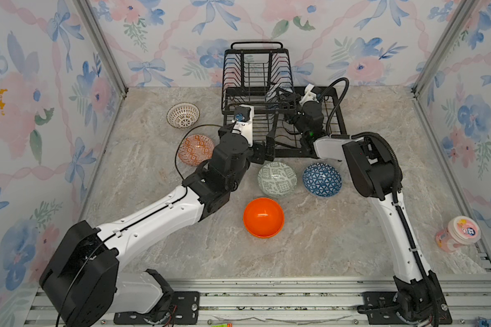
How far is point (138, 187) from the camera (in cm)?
96.3
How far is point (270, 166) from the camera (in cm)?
95.5
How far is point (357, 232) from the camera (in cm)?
87.7
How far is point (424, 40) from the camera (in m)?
1.083
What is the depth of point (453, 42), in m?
1.046
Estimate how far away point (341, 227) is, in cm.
88.8
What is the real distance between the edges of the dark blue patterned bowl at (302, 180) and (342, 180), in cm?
12.0
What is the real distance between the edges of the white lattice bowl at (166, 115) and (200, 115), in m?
0.117
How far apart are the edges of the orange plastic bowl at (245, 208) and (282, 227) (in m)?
0.112
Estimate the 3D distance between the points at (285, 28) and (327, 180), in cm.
52.3
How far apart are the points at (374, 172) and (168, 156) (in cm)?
65.4
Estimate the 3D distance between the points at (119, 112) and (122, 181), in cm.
34.6
